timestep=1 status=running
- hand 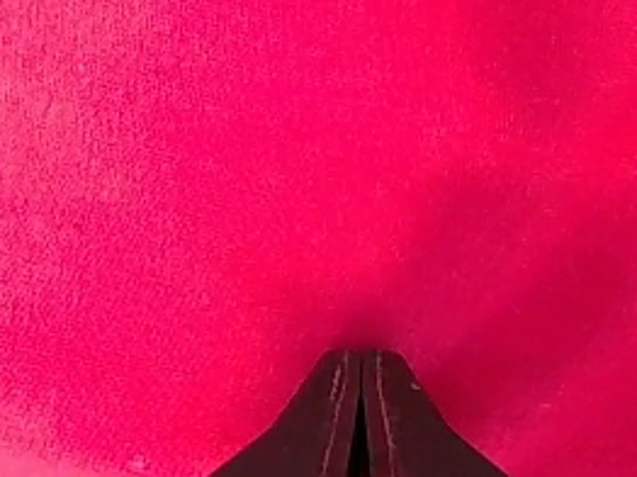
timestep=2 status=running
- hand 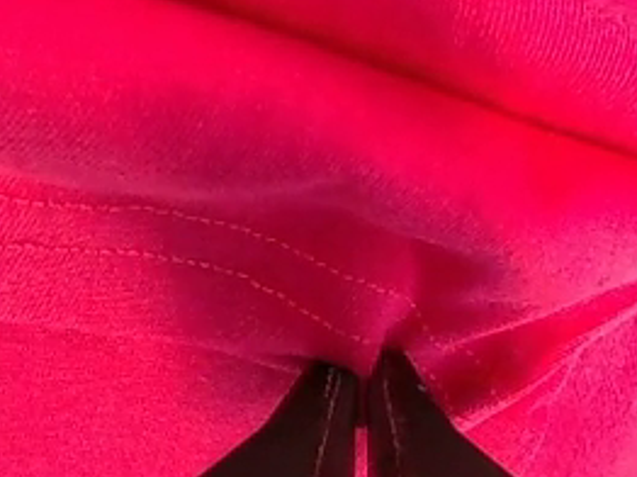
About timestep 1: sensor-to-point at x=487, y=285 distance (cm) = 13.8
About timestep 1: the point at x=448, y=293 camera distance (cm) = 13.8
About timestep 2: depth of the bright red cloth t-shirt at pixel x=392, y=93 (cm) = 11.9
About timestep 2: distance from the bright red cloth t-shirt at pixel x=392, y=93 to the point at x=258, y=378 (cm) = 4.7
